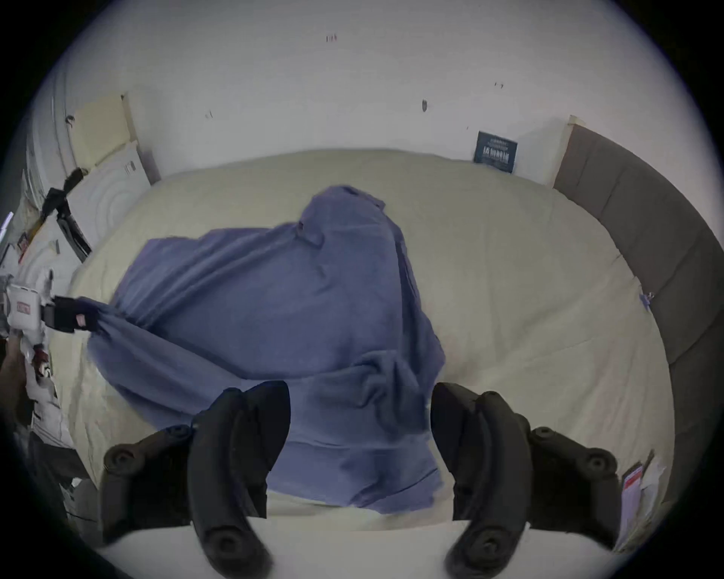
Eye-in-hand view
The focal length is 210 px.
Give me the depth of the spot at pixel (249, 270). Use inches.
10.4 in from the camera.
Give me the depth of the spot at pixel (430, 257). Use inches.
11.2 in from the camera.
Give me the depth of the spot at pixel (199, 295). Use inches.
9.4 in from the camera.
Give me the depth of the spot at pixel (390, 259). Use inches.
9.3 in from the camera.
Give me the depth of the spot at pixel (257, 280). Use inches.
10.1 in from the camera.
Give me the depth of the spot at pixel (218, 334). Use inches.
8.3 in from the camera.
